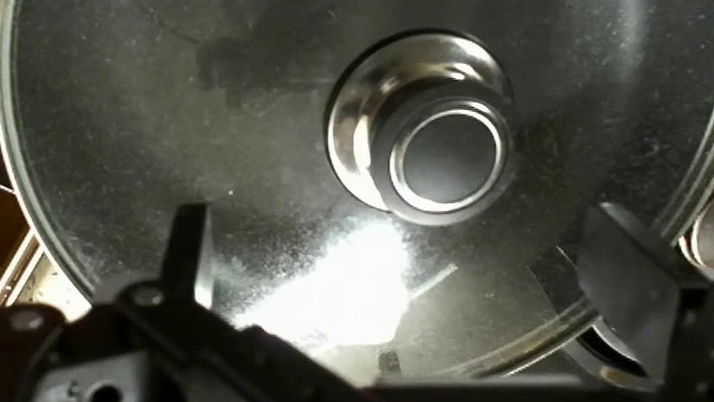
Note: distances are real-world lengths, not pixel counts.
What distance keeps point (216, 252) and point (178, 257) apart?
0.561 ft

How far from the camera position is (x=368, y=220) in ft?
1.054

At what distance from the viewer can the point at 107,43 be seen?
0.245 meters

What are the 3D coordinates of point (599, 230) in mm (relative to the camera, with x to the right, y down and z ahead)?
(53, 6, 162)

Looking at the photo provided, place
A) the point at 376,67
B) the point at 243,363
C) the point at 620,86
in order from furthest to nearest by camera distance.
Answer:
the point at 620,86 > the point at 376,67 > the point at 243,363

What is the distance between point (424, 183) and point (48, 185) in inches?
5.21

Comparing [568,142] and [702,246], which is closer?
[568,142]

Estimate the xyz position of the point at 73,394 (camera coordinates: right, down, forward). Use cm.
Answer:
(-4.6, 3.1, 10.8)

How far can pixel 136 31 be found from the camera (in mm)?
252

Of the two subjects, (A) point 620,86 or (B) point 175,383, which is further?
(A) point 620,86

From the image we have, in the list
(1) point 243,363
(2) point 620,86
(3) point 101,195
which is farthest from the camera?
(2) point 620,86

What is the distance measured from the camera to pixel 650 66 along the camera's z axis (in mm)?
286

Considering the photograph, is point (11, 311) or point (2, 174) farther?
point (2, 174)

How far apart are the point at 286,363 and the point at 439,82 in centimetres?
12.7

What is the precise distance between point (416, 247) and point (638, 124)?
0.107m

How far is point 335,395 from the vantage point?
8.7cm

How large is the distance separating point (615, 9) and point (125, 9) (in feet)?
0.621

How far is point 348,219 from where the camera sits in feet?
1.047

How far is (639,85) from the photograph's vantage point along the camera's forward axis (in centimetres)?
29.2

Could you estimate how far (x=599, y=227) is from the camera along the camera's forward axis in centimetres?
16.2

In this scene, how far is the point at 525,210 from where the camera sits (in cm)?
32.9

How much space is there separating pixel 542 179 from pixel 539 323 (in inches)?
2.56

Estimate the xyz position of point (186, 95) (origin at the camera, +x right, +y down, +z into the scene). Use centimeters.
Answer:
(-7.0, -4.3, 27.6)
